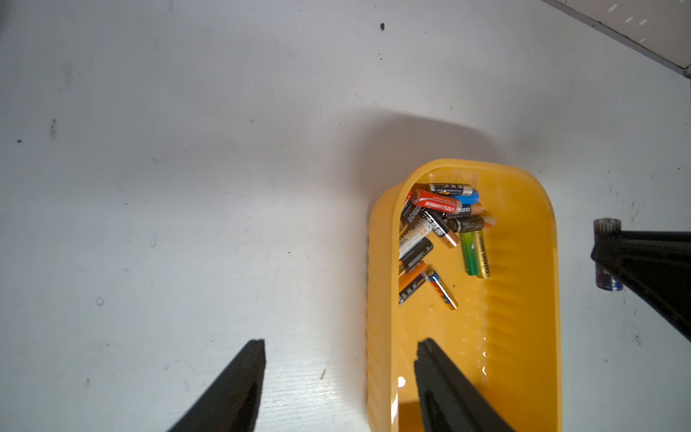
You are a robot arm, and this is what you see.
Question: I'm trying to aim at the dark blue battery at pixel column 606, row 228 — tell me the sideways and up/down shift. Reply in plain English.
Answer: 19 cm right and 0 cm up in the end effector's frame.

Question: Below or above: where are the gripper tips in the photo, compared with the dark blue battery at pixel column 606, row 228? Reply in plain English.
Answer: In the photo, the gripper tips are below the dark blue battery at pixel column 606, row 228.

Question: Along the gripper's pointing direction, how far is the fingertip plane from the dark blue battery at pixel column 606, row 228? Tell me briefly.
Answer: The dark blue battery at pixel column 606, row 228: 8 cm.

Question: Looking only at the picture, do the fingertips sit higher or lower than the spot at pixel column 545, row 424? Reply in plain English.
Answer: The fingertips are higher in the picture.

